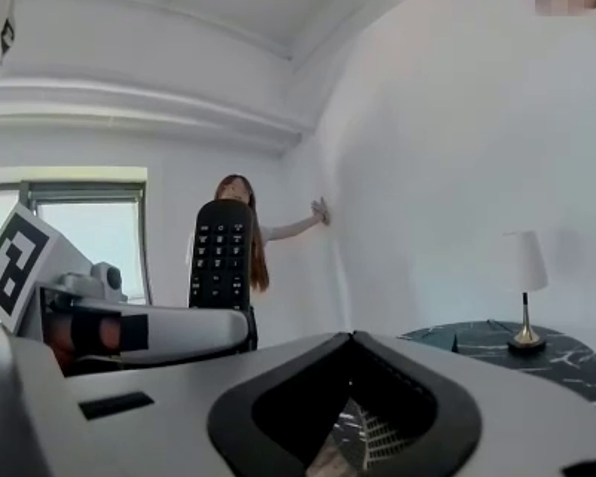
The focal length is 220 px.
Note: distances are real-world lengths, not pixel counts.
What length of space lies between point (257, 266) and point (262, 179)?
84.6 centimetres

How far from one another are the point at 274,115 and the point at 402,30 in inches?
36.05

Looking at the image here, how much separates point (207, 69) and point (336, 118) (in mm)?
1182

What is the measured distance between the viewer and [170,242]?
138.5cm

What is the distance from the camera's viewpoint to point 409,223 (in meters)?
0.966

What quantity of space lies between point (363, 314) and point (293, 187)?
1075mm

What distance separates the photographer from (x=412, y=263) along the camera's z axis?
3.197 feet

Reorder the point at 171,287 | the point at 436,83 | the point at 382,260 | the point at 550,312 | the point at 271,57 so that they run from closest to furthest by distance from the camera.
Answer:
the point at 550,312
the point at 436,83
the point at 382,260
the point at 171,287
the point at 271,57

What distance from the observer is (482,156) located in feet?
2.125

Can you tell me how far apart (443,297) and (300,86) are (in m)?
1.820

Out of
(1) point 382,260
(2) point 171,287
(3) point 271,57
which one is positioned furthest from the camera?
(3) point 271,57

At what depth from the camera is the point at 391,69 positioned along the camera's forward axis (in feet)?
3.058

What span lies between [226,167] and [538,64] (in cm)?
187.9

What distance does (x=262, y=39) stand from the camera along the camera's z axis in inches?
68.77

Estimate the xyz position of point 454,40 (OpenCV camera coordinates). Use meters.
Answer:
(0.651, -0.917, 0.633)

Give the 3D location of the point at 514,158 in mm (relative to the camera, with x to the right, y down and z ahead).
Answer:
(779, -297, 543)

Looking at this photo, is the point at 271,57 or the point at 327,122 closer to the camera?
the point at 327,122

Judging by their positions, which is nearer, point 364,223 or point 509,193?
point 509,193

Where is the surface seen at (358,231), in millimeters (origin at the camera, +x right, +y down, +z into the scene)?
(343, -41, 1241)

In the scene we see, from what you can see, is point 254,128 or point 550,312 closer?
point 550,312

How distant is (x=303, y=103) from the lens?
1592 millimetres

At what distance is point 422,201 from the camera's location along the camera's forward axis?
897 mm

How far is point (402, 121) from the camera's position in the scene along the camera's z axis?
3.054 ft
